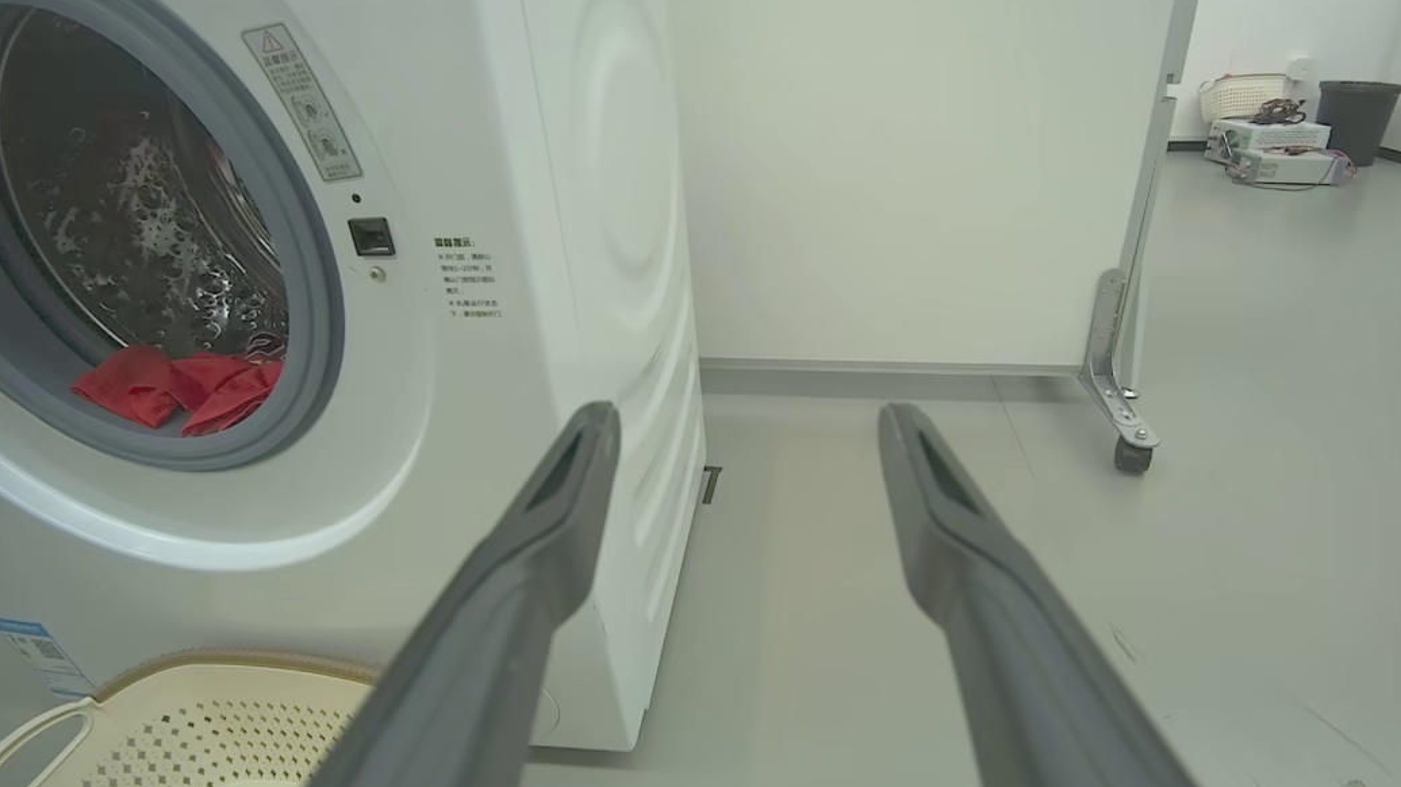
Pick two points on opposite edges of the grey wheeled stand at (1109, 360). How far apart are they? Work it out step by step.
Physical size ≈ 26.5 cm
Edges: (1096, 289), (1131, 473)
Apparent size = √((1131 - 1096)² + (473 - 289)²) = 187 px
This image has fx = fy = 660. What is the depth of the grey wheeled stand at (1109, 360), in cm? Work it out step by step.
Depth = focal length · physical size / apparent size = 660 · 26.5 / 187 = 93.5 cm
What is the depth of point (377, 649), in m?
0.518
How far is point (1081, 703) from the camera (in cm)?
6.3
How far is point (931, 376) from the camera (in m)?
1.130
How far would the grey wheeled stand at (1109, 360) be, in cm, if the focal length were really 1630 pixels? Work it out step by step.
Depth = focal length · physical size / apparent size = 1630 · 26.5 / 187 = 231.0 cm
